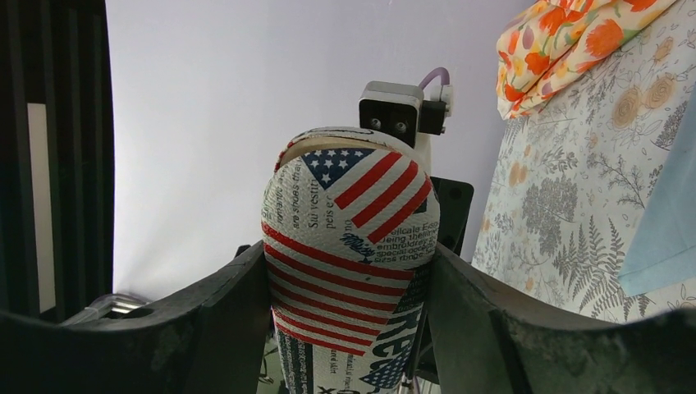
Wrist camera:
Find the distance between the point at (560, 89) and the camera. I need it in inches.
19.3
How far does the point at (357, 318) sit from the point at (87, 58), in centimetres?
248.7
